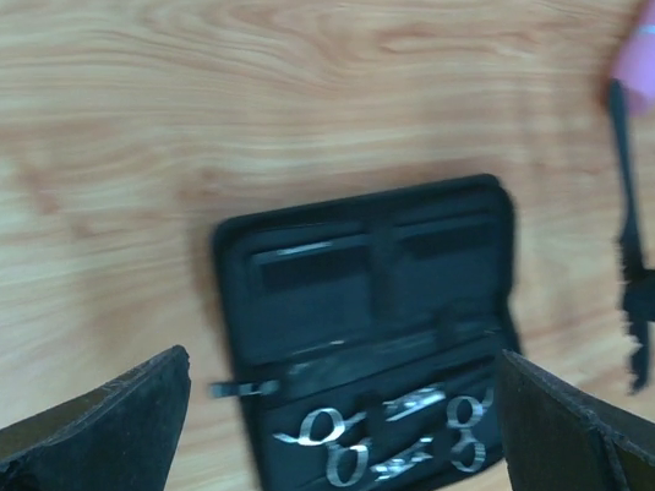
Input: What advance is still needed to bring the fingertips level with the case at 366,278? A rough figure will do. Write numbers in words.
Output: fifteen centimetres
